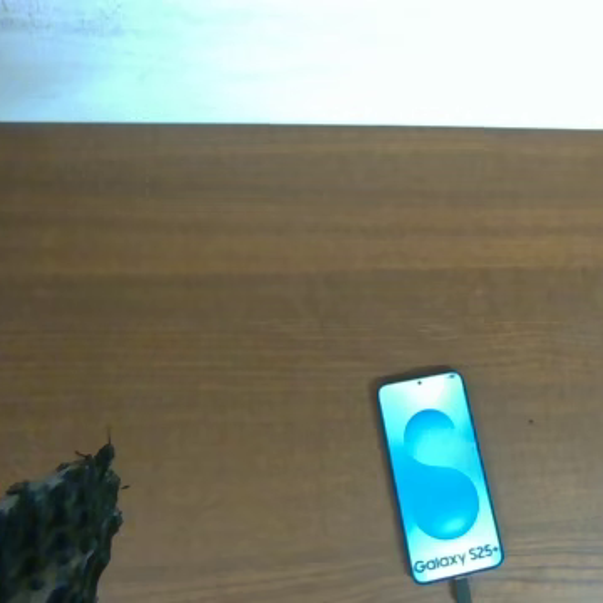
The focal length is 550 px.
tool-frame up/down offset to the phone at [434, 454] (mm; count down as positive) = 238
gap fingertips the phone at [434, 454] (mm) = 368
